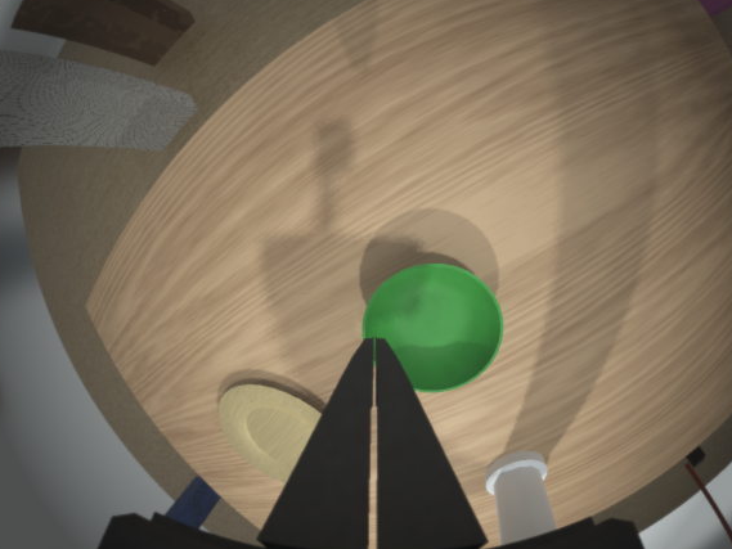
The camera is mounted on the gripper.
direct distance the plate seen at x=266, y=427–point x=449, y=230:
36 centimeters
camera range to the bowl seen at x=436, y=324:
28 centimeters
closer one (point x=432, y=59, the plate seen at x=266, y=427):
Point x=432, y=59
